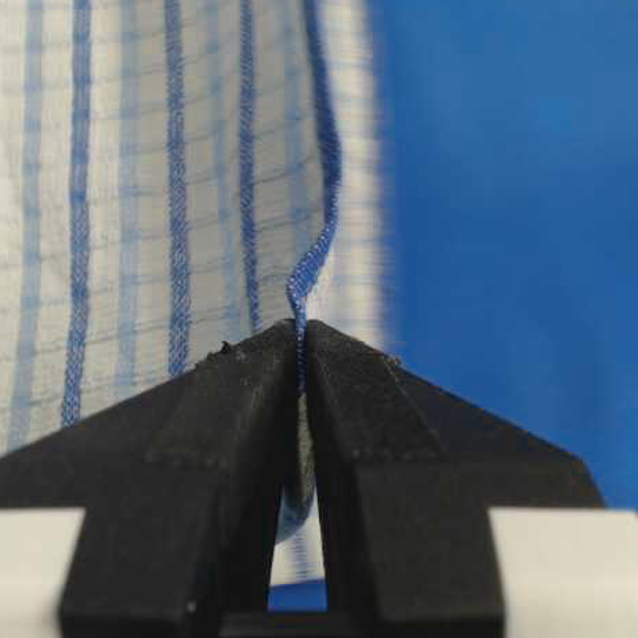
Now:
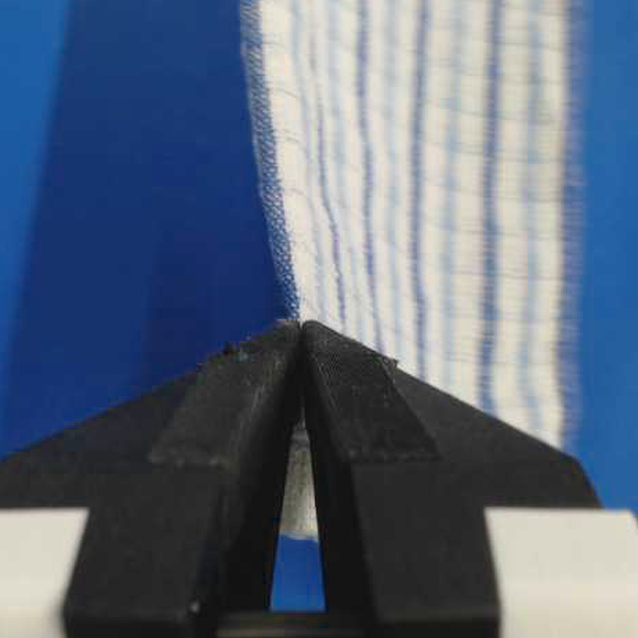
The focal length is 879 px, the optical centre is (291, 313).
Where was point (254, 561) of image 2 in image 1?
on the gripper
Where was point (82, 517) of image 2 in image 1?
on the gripper
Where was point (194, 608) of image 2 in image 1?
on the gripper
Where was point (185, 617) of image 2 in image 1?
on the gripper
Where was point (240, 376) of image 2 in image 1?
on the gripper
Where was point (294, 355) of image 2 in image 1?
on the gripper
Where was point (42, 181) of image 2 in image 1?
out of view
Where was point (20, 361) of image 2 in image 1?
out of view
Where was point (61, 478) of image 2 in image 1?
on the gripper
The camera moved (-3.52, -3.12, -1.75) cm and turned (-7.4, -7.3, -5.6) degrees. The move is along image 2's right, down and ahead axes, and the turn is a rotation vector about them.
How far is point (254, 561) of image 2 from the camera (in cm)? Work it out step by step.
Match in image 1: it moves with the camera, so can't triangulate
Estimated depth ~ 12.0 cm
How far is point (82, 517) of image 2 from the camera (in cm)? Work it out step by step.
Match in image 1: it moves with the camera, so can't triangulate
Estimated depth ~ 8.2 cm
